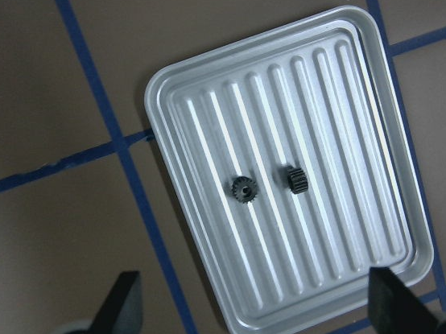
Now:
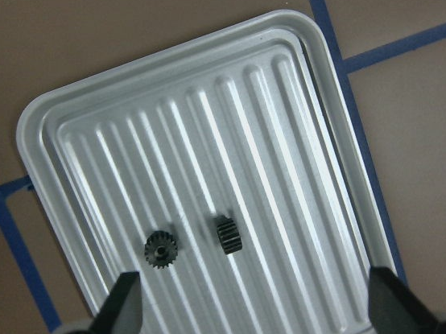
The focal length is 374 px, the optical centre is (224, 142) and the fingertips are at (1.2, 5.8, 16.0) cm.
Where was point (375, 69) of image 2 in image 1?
[414, 54]
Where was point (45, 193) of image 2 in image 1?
[163, 143]
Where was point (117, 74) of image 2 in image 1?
[218, 53]
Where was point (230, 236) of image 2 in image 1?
[300, 179]
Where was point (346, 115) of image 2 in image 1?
[392, 89]
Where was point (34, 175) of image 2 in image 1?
[156, 130]
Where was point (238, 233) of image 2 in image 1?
[305, 177]
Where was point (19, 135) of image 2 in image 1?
[146, 98]
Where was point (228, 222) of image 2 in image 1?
[297, 169]
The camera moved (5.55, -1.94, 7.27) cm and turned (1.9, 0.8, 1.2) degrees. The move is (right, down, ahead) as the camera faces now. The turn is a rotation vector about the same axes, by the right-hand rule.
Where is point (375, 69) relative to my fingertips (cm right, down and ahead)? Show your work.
Match in image 1: (414, 54)
Lens distortion: small
With the camera's turn undone = (414, 54) rotated by (-1.9, -0.8, -1.2) degrees = (404, 64)
Disparity in x = 404 - 375 = 29 px
Pixels from centre = 404 - 224 = 180 px
Depth = (focal length * move right - pixels from centre * move ahead) / disparity = (374 * 5.55 - 180 * 7.27) / 29 = (2075.7 - 1308.6) / 29 = 767.1 / 29 = 26.5 cm
Right of the camera = (x - centre x) * depth / focal length = (375 - 224) * 26.5 / 374 = 10.7 cm
Down from the camera = (y - centre y) * depth / focal length = (69 - 142) * 26.5 / 374 = -5.2 cm
From the fingertips = (right, down, depth) - fingertips = (10.7, -5.2, 26.5) - (1.2, 5.8, 16.0) = (9.5, -11.0, 10.5) cm
Between the fingers? no
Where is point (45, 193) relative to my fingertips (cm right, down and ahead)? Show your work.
Match in image 1: (163, 143)
Lens distortion: small
With the camera's turn undone = (163, 143) rotated by (-1.9, -0.8, -1.2) degrees = (158, 157)
Disparity in x = 158 - 45 = 113 px
Pixels from centre = 158 - 224 = -66 px
Depth = (focal length * move right - pixels from centre * move ahead) / disparity = (374 * 5.55 - (-66) * 7.27) / 113 = (2075.7 - (-479.82)) / 113 = 2555.52 / 113 = 22.6 cm
Right of the camera = (x - centre x) * depth / focal length = (45 - 224) * 22.6 / 374 = -10.8 cm
Down from the camera = (y - centre y) * depth / focal length = (193 - 142) * 22.6 / 374 = 3.1 cm
From the fingertips = (right, down, depth) - fingertips = (-10.8, 3.1, 22.6) - (1.2, 5.8, 16.0) = (-12.0, -2.7, 6.6) cm
Between the fingers? no
